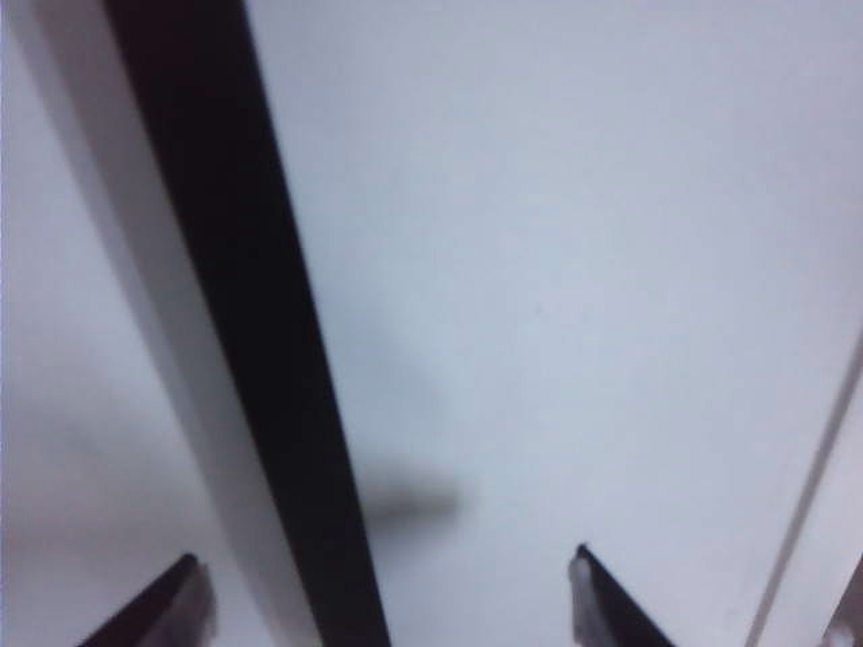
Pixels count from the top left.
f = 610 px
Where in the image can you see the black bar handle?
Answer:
x=256, y=351
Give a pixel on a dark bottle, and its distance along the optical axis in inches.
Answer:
not visible
